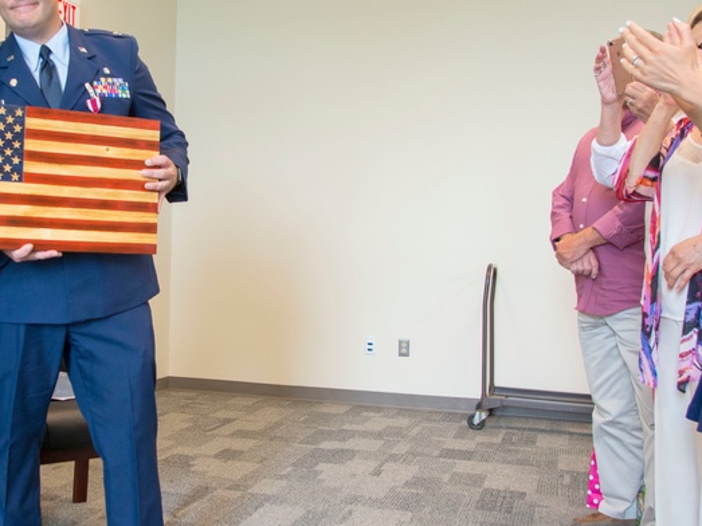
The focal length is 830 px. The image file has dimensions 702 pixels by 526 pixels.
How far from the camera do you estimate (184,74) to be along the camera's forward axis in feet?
19.0

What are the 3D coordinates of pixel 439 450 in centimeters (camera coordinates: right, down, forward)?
(43, 93, 413)

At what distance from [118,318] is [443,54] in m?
3.70

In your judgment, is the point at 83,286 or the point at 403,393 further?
the point at 403,393

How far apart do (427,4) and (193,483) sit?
3375mm

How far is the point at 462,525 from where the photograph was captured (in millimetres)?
2934

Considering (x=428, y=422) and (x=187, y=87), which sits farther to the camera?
(x=187, y=87)

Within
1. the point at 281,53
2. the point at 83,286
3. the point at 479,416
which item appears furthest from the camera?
the point at 281,53

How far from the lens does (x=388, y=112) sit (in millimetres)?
5336

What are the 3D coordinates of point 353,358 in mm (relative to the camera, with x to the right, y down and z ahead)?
(12, 624, 5399)

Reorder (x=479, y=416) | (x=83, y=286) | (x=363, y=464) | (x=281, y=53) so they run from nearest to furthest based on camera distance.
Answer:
(x=83, y=286) → (x=363, y=464) → (x=479, y=416) → (x=281, y=53)

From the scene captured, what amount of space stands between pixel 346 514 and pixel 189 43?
3892mm

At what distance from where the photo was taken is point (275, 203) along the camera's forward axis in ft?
18.2

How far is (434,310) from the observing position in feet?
17.2

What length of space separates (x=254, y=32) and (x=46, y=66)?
3769mm

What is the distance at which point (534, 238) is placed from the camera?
504 centimetres

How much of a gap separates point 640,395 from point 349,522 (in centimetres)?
107

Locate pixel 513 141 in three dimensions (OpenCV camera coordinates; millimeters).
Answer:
(970, -731, 5083)

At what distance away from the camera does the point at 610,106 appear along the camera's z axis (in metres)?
2.51

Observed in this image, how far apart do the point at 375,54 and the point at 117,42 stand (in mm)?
3356

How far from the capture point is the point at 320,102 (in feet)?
18.0

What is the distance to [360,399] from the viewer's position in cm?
536
